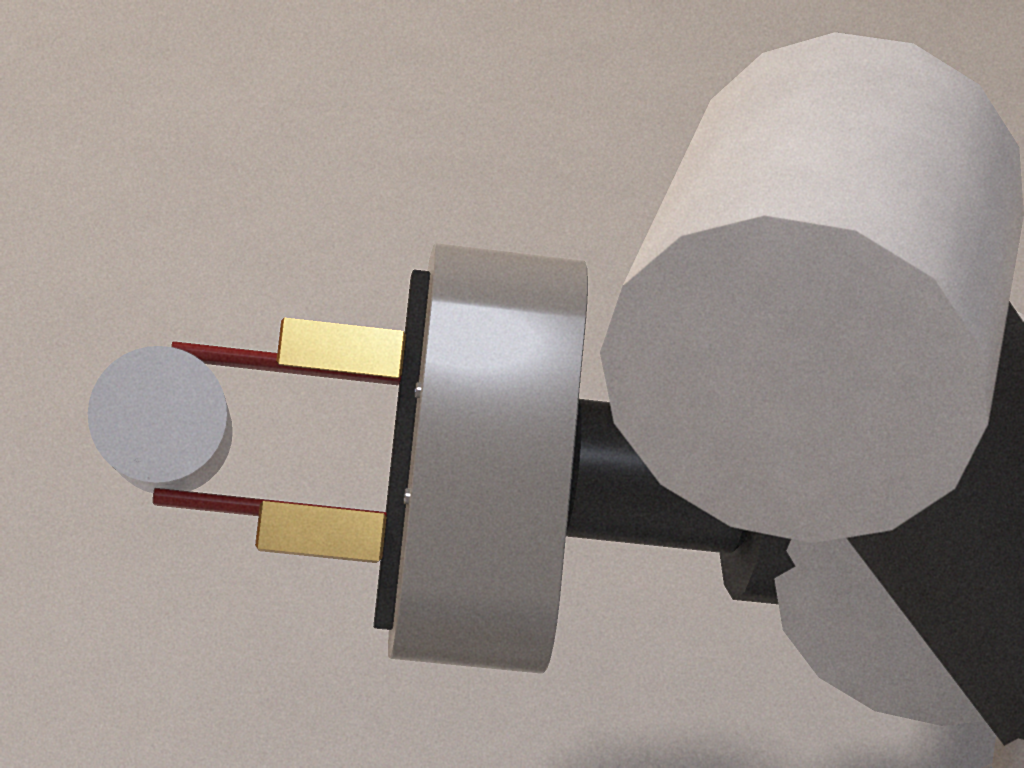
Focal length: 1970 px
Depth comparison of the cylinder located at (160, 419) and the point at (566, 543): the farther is the point at (566, 543).
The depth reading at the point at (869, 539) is 54.3 cm.
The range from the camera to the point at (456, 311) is 62.5 cm.
